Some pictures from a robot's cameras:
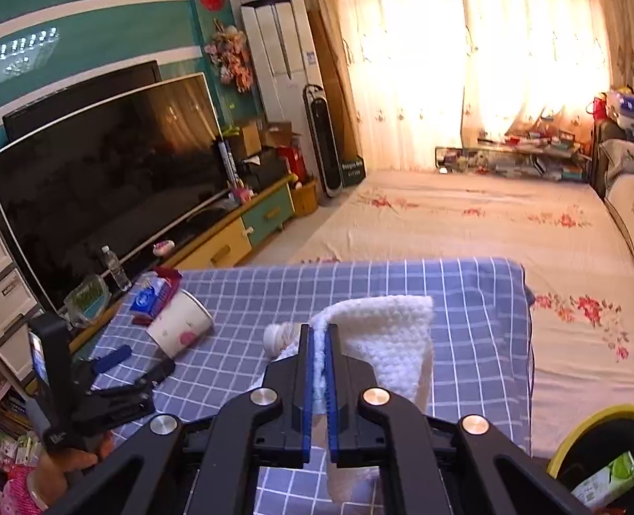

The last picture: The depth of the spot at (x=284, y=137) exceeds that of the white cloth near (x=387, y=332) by 2.12 meters.
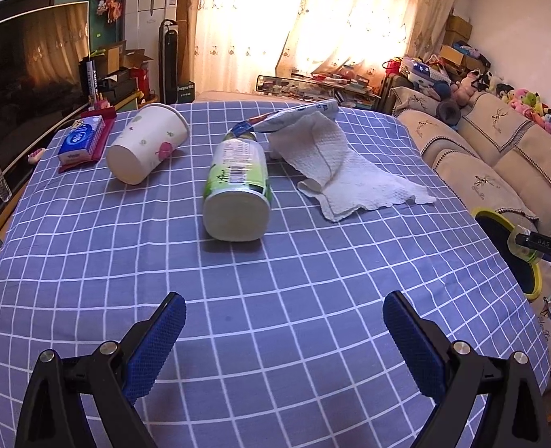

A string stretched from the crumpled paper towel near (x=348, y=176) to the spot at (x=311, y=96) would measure 2.24 meters.
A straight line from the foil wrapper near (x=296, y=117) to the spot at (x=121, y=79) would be 1.94 meters long.
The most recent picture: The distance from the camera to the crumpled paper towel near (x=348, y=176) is 0.29 meters.
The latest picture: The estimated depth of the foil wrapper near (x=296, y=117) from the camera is 0.25 meters.
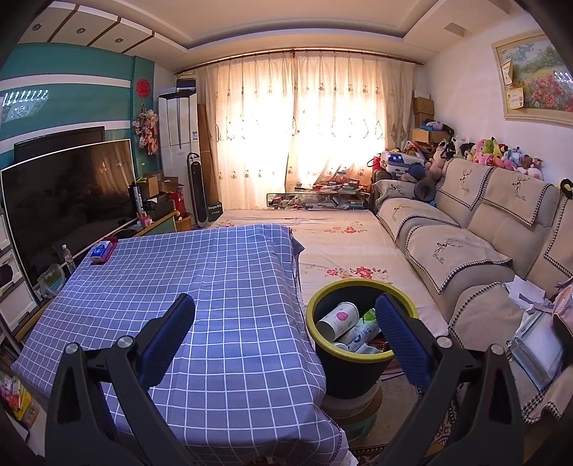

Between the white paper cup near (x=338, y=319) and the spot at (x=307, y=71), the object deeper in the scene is the spot at (x=307, y=71).
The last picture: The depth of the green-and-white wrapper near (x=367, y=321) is 0.45 meters.
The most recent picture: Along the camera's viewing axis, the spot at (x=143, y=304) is 0.35 meters out.
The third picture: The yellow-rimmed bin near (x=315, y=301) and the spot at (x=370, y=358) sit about 0.17 meters from each other.
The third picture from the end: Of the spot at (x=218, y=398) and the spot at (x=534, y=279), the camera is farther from the spot at (x=534, y=279).
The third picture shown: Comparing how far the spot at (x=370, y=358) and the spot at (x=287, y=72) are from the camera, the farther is the spot at (x=287, y=72).
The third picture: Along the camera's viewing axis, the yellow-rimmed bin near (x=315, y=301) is 0.44 meters out.
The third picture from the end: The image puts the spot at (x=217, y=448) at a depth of 0.06 meters.
